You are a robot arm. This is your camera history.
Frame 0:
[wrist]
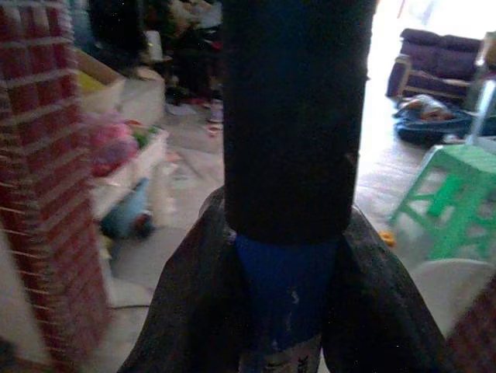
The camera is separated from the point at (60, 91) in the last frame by 52 cm.
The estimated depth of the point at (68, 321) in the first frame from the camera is 67 cm.
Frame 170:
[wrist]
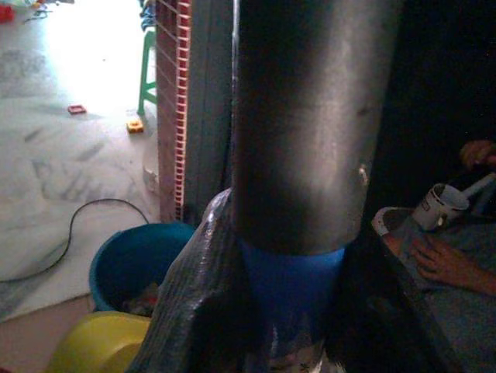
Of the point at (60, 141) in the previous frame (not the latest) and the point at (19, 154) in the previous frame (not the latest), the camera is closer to the point at (19, 154) in the previous frame (not the latest).
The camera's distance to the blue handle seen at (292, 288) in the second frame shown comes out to 6 cm.
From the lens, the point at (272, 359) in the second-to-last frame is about 7 cm away.
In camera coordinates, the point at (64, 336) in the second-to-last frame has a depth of 68 cm.
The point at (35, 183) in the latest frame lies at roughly 115 cm from the camera.
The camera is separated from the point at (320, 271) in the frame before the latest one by 6 cm.
